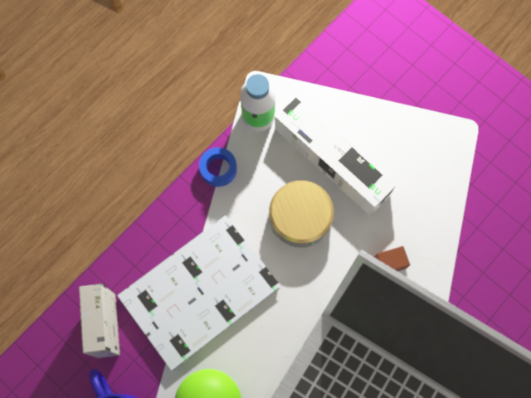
Please report the distance between the lens and the can at (300, 214).
A) 51.9 centimeters B) 92.0 centimeters
Answer: B
How far away does the book at (198, 292) sit from the point where this was shot?
A) 91.4 centimeters B) 277.6 centimeters C) 483.8 centimeters D) 159.3 centimeters
Answer: A
Am I right that the spot at pixel (243, 77) is closer to the camera than the spot at pixel (163, 263), or not?
A) Yes B) No
Answer: B
Estimate how far from the lens the spot at pixel (446, 245) is.
A) 321.9 centimeters B) 174.4 centimeters C) 94.5 centimeters D) 51.2 centimeters
Answer: C
What's the z-distance of the bottle at (258, 103) from the camera?
A) 41.8 centimeters B) 91.5 centimeters
Answer: B
